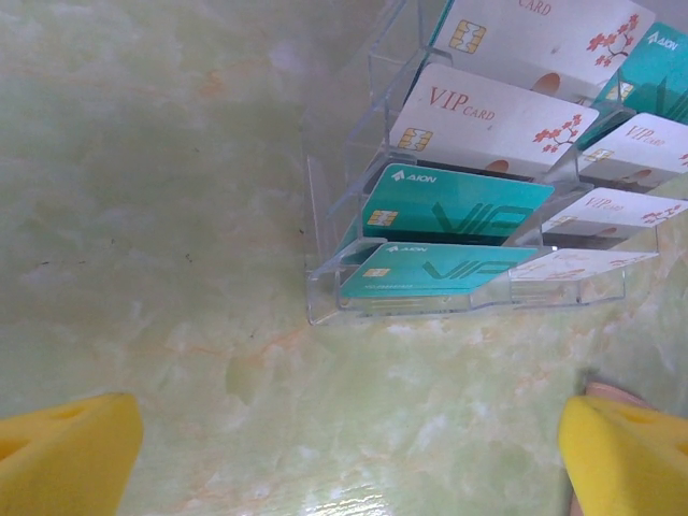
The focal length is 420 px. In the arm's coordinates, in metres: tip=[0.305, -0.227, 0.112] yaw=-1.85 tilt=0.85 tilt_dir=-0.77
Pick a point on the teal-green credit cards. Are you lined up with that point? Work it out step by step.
Teal-green credit cards: at (452, 204)
Going straight down, the gripper lands at: (242, 369)
Error right in the image ≈ 0.066 m
Error up in the image ≈ 0.067 m
Image right, in the arm's axes = (cos(yaw), sin(yaw)) = (cos(-1.85), sin(-1.85)) = (-0.276, -0.961)
Image up, in the arm's axes = (-sin(yaw), cos(yaw)) = (0.961, -0.276)
Move = error right × image right + error up × image up = 0.066 × (-0.276, -0.961) + 0.067 × (0.961, -0.276) = (0.046, -0.082) m
New position = tip + move = (0.305, -0.227) + (0.046, -0.082) = (0.351, -0.309) m
Distance to move = √(0.046² + (-0.082)²) = 0.094 m
Lined up (within 0.02 m)? 0.094 ≥ 0.02, so no
